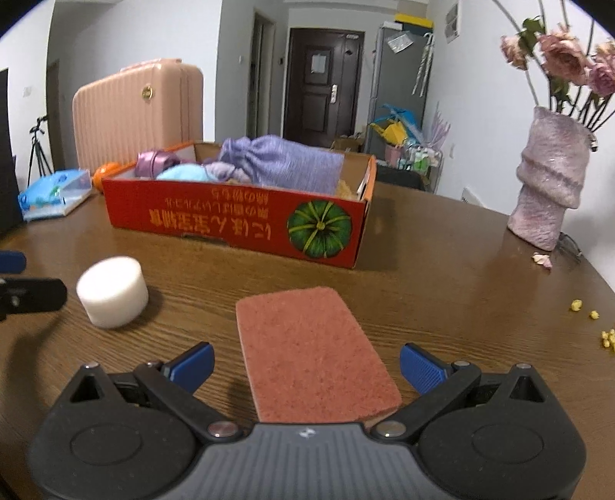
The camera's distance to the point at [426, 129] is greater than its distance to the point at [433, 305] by 1919mm.
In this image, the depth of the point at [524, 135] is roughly 681mm.
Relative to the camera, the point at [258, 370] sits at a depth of 139mm.
